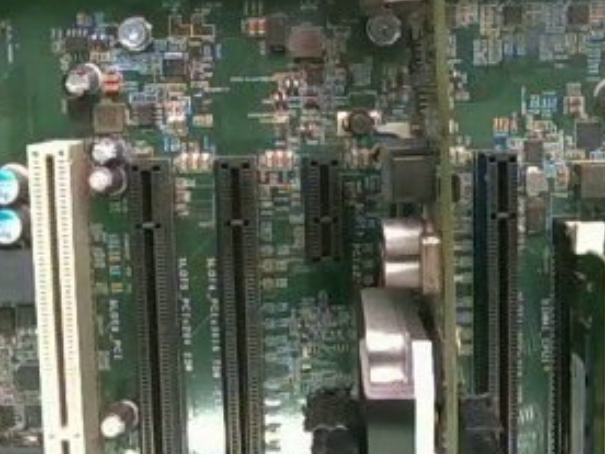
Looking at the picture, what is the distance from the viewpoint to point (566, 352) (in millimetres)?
208

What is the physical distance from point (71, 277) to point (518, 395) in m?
0.111

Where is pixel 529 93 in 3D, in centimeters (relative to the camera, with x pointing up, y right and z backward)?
(3.2, 5.4, -20.3)

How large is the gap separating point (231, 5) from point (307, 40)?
2.0 centimetres

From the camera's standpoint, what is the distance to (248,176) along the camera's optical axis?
205mm

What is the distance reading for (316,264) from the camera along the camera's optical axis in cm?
20.9

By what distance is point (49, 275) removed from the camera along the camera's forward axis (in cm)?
20.0

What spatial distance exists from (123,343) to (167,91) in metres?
0.061

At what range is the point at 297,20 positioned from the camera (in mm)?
202

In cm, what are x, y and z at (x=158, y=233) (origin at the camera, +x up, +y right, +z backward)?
(-0.1, -3.4, -20.7)

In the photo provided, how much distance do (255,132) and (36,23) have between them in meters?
0.057

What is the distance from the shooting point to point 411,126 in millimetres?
205

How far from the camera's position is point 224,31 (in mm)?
203

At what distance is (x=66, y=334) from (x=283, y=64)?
0.080 metres

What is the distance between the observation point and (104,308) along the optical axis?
211mm

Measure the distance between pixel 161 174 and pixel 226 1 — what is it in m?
0.044

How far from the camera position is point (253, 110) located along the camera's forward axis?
0.673ft

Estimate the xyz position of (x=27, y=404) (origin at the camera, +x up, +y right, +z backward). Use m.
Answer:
(-0.043, -0.066, -0.216)
